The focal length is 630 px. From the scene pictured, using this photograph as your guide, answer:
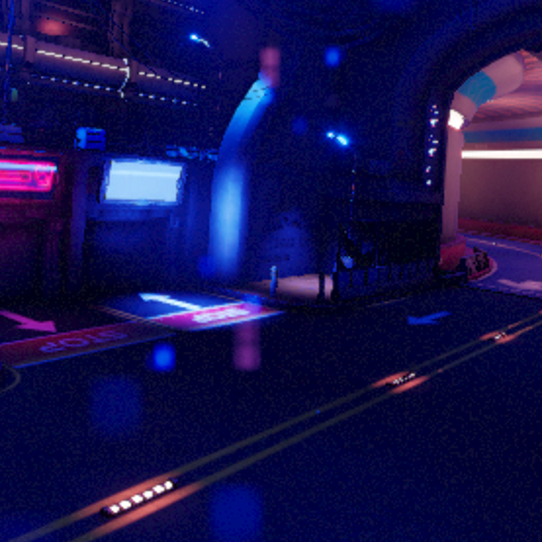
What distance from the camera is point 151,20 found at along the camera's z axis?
94.8 feet

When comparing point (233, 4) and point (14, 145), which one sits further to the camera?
point (233, 4)

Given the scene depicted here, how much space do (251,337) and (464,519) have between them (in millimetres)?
9187

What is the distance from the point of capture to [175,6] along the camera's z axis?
28.7m

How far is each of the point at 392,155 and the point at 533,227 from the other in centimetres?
3695

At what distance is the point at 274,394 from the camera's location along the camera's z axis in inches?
519

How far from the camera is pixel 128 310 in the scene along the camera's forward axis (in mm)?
19647

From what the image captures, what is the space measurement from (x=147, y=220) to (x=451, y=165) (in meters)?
18.2

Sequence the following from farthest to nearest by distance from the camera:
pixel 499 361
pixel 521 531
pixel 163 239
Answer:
1. pixel 163 239
2. pixel 499 361
3. pixel 521 531

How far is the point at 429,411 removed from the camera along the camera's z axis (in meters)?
12.8

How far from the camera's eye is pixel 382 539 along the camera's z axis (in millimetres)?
8339

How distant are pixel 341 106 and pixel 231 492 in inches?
855

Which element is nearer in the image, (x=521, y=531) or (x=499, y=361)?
(x=521, y=531)

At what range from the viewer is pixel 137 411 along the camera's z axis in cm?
1175

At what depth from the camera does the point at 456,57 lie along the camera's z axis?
2684 cm

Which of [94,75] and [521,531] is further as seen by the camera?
[94,75]

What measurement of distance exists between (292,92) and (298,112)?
2.97ft

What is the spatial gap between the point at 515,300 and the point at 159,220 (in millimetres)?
14804

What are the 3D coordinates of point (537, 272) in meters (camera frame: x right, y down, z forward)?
(14.86, -0.13, 35.64)

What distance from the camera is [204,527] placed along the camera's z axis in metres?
8.28

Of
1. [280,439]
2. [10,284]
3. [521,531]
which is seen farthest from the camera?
[10,284]

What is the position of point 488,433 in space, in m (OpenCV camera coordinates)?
(3.93, 2.84, 11.97)

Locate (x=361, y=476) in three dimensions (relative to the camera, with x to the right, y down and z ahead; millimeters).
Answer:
(1338, 2990, 9936)
